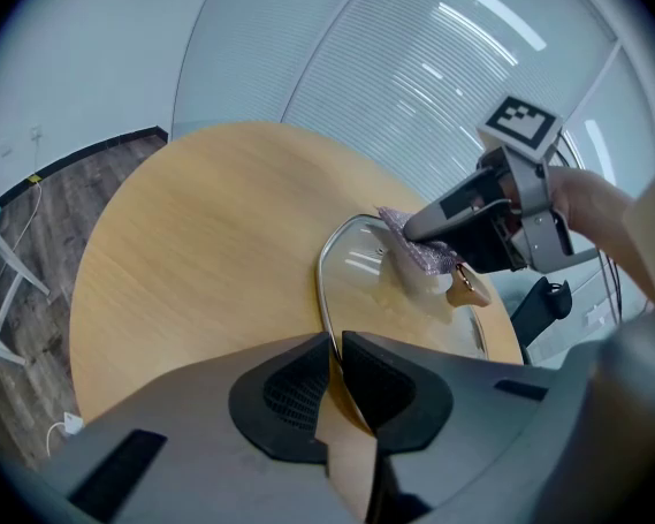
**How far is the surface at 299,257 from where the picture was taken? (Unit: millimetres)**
146 mm

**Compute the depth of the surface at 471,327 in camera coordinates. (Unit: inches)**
8 in

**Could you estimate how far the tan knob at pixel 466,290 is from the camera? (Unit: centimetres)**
17 cm

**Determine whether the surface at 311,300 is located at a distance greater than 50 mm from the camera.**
Yes

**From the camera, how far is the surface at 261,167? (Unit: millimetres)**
200 mm

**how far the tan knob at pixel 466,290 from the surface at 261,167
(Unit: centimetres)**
30 cm

